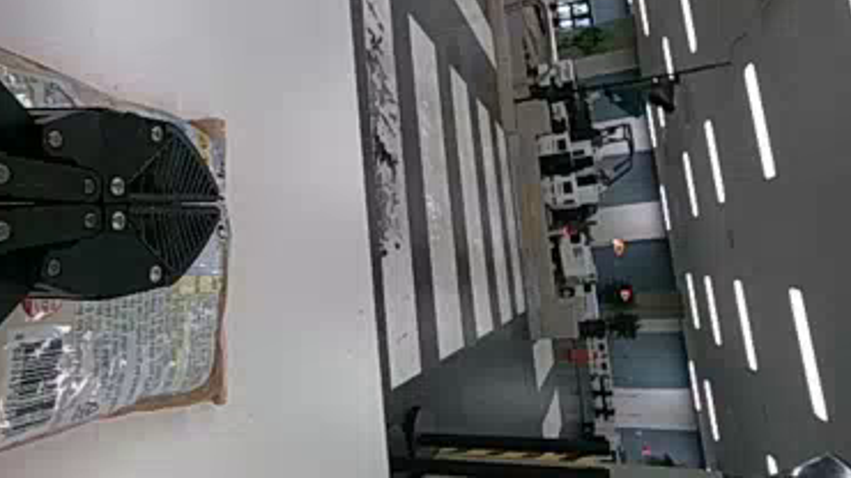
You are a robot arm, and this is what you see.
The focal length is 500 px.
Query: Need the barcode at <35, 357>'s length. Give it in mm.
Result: I'd say 30 mm.
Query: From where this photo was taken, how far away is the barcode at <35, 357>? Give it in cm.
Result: About 17.6 cm.
